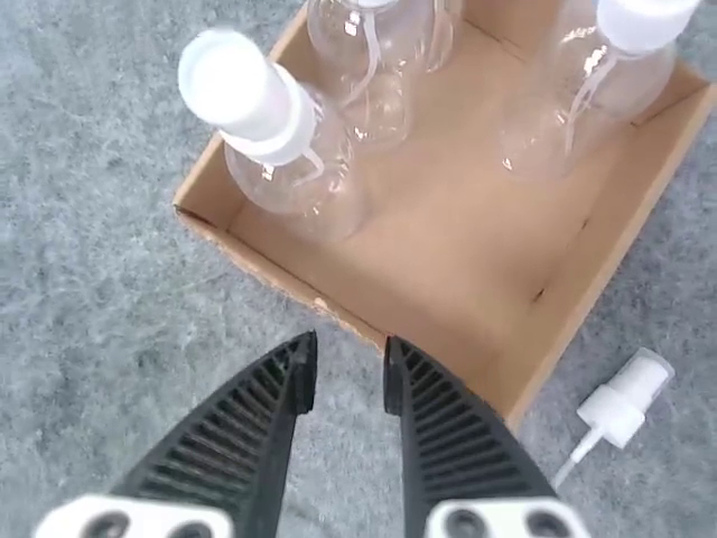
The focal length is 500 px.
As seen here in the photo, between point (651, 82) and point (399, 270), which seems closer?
point (651, 82)

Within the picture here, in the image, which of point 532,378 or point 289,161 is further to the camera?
point 532,378

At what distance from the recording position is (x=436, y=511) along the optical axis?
77mm

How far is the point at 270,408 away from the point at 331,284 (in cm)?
14.6

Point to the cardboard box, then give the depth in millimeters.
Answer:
(584, 269), 208 millimeters

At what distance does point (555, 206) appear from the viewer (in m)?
0.26

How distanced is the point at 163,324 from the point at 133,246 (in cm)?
4.4

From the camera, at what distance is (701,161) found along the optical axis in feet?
0.84

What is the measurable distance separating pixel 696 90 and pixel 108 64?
0.946ft

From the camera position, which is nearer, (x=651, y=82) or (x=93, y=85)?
(x=651, y=82)

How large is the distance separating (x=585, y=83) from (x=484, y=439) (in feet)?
0.41

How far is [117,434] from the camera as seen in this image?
0.25 metres

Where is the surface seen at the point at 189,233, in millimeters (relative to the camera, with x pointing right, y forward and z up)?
(-93, 261, 19)

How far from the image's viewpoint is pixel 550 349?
18.9 centimetres

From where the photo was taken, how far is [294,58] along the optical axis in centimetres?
20.8

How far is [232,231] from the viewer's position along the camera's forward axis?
256mm

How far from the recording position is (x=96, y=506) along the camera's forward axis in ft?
0.25

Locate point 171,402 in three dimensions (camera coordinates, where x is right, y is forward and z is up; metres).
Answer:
(-0.096, 0.247, -0.065)
